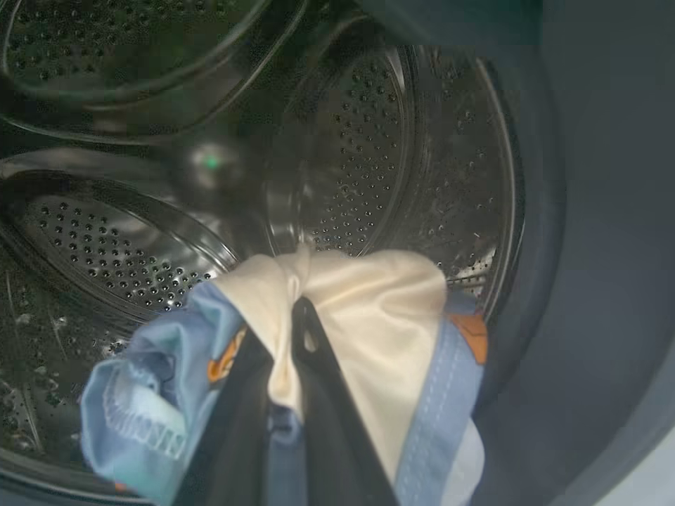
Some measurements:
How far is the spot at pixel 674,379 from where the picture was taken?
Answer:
9.9 cm
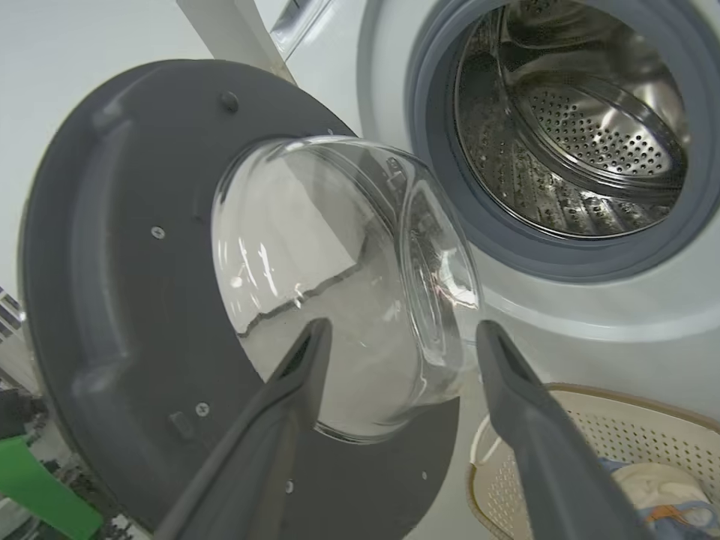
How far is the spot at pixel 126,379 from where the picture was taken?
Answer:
19.0 cm
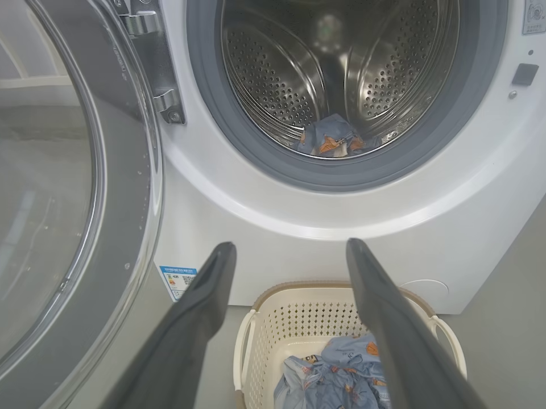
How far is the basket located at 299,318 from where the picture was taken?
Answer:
48.4 cm
